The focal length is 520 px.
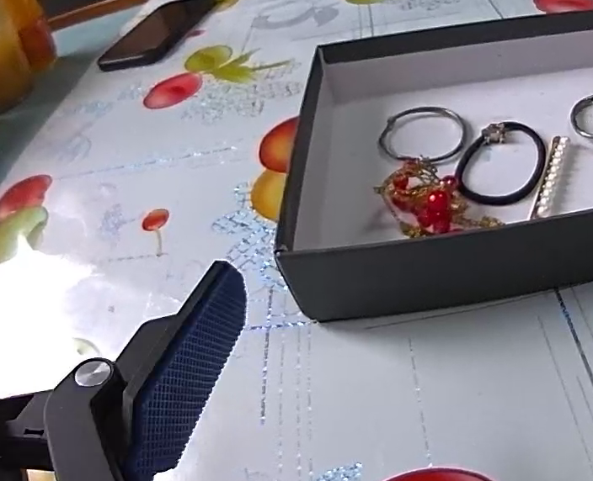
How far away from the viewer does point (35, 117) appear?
0.438 meters

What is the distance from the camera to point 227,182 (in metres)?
0.288

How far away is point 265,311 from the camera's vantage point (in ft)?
0.709

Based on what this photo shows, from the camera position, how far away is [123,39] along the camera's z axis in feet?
1.654

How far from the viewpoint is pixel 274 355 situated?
0.199 meters

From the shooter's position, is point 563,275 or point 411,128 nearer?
point 563,275

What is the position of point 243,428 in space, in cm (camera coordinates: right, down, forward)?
(-2.2, 6.8, 17.9)

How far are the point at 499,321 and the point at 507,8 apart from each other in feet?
0.996

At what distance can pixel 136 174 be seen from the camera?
1.046 feet

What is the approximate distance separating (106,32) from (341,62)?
413 mm

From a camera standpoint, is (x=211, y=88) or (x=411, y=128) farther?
(x=211, y=88)

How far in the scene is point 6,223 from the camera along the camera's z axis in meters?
0.319

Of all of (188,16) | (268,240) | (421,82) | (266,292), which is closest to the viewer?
(266,292)

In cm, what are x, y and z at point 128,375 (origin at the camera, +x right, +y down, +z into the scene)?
(-3.0, 2.5, 8.7)

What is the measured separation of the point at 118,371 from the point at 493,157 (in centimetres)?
20.8

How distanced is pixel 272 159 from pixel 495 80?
0.144 metres

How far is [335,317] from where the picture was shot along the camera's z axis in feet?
0.652

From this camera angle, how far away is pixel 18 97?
1.583 feet

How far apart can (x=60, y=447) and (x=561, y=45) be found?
12.39 inches

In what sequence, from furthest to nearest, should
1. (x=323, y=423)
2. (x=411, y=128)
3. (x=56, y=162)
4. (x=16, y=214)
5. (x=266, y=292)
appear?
(x=56, y=162) > (x=16, y=214) > (x=411, y=128) > (x=266, y=292) > (x=323, y=423)

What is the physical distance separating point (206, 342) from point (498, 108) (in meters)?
0.228

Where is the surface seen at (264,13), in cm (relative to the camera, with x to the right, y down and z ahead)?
(-3.9, -21.9, 47.7)

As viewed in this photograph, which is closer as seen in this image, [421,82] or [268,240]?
[268,240]
